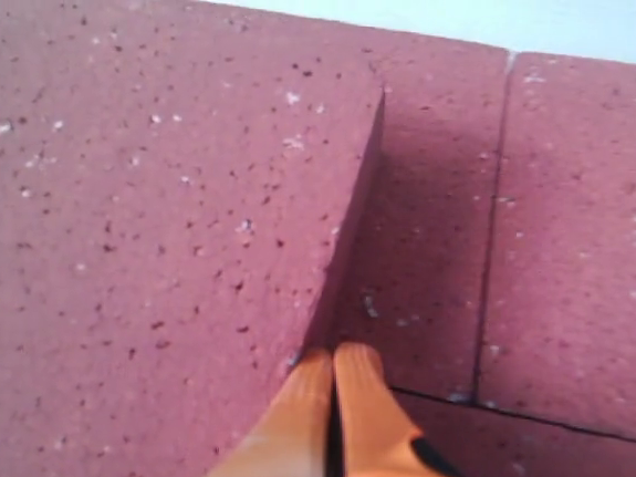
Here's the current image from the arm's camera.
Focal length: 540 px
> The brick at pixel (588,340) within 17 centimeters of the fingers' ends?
yes
